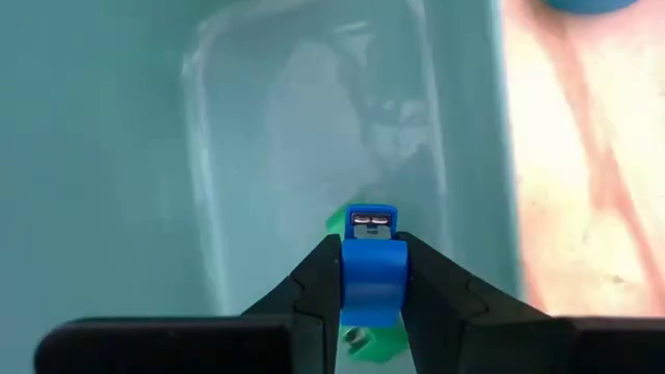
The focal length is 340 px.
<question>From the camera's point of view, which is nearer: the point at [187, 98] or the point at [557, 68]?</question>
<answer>That's the point at [557, 68].</answer>
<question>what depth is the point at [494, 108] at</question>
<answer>15.9 centimeters from the camera.</answer>
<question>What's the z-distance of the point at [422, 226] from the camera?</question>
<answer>About 17.4 centimeters from the camera.</answer>
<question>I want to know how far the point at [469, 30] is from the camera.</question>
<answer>The camera is 16.0 centimeters from the point at [469, 30].</answer>
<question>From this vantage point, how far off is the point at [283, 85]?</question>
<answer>19.2 centimeters, roughly.</answer>
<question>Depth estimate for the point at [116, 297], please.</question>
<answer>About 17.8 centimeters from the camera.</answer>
